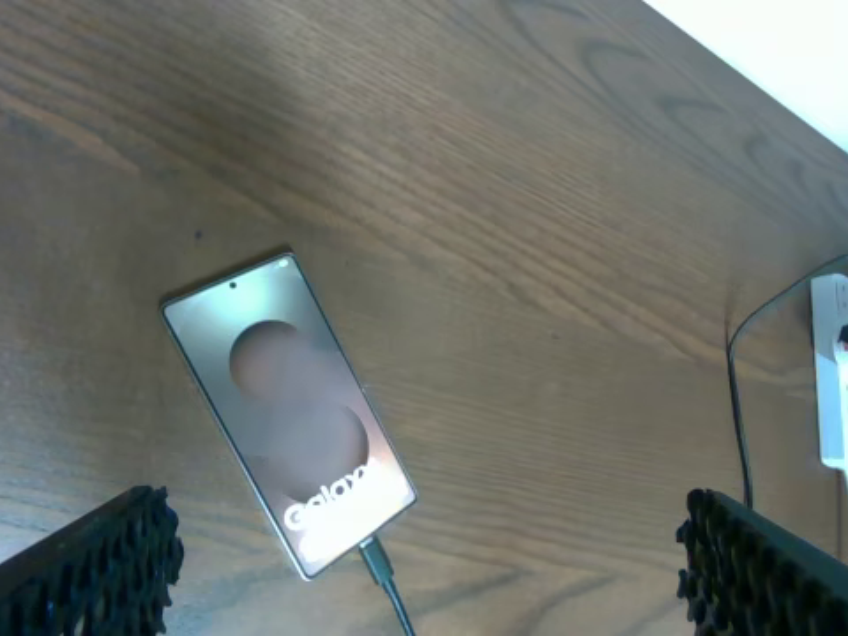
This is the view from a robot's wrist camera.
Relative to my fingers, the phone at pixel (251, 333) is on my left.
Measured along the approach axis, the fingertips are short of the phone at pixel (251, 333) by 20 centimetres.
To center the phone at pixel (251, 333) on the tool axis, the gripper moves 10 centimetres left and 7 centimetres down.
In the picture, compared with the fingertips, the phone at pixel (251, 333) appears higher.
